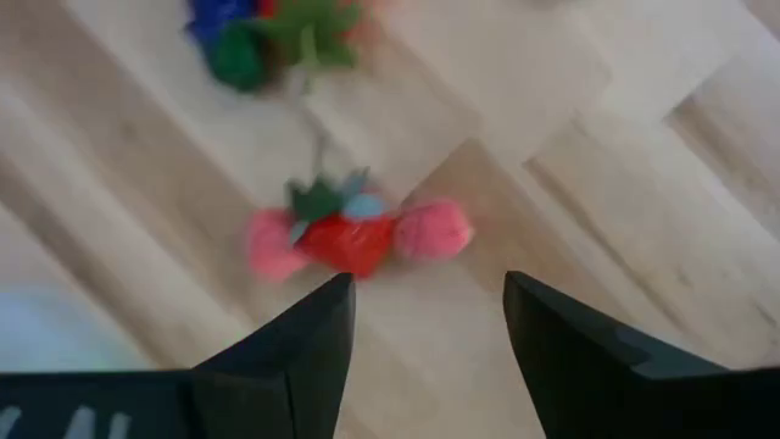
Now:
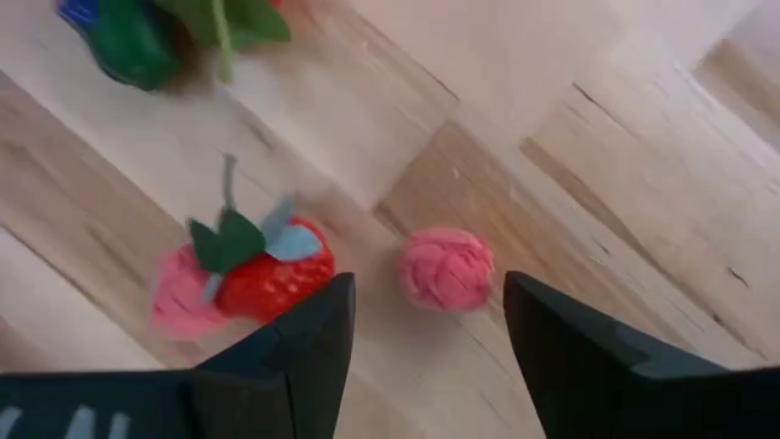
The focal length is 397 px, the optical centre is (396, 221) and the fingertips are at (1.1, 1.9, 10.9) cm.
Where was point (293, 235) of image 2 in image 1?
[364, 201]
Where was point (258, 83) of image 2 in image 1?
[326, 93]
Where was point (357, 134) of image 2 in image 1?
[401, 140]
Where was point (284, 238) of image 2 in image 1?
[357, 201]
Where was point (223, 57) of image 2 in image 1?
[307, 74]
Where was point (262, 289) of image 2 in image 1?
[337, 239]
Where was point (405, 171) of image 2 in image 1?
[431, 173]
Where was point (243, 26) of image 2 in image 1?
[325, 51]
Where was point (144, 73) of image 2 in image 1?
[240, 78]
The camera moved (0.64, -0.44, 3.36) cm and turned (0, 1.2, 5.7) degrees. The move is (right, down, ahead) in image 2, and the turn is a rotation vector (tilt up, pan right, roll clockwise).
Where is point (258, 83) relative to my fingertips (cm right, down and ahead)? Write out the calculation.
In image 1: (326, 93)
Lens distortion: small
Corrected for the turn = (326, 93) rotated by (0, -1.2, -5.7) degrees = (305, 100)
Shift in x = 305 − 258 = 47 px
Pixels from centre = 305 − 396 = -91 px
Depth = (focal length × move right − pixels from centre × move ahead) / shift = (397 × 0.64 − (-91) × 3.36) / 47 = (254.08 − (-305.76)) / 47 = 559.84 / 47 = 11.9 cm
Right of the camera = (x − centre x) × depth / focal length = (258 − 396) × 11.9 / 397 = -4.1 cm
Down from the camera = (y − centre y) × depth / focal length = (83 − 221) × 11.9 / 397 = -4.1 cm
Offset = (right, down, depth) − fingertips = (-4.1, -4.1, 11.9) − (1.1, 1.9, 10.9) = (-5.2, -6.0, 1.0) cm
Is that point where the fingertips would close? no
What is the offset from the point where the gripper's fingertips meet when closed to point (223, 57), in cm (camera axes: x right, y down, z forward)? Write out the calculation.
In image 1: (307, 74)
Lens distortion: small
Corrected for the turn = (307, 74) rotated by (0, -1.2, -5.7) degrees = (284, 83)
Shift in x = 284 − 223 = 61 px
Pixels from centre = 284 − 396 = -112 px
Depth = (focal length × move right − pixels from centre × move ahead) / shift = (397 × 0.64 − (-112) × 3.36) / 61 = (254.08 − (-376.32)) / 61 = 630.4 / 61 = 10.3 cm
Right of the camera = (x − centre x) × depth / focal length = (223 − 396) × 10.3 / 397 = -4.5 cm
Down from the camera = (y − centre y) × depth / focal length = (57 − 221) × 10.3 / 397 = -4.3 cm
Offset = (right, down, depth) − fingertips = (-4.5, -4.3, 10.3) − (1.1, 1.9, 10.9) = (-5.6, -6.2, -0.6) cm
Is that point where the fingertips would close? no
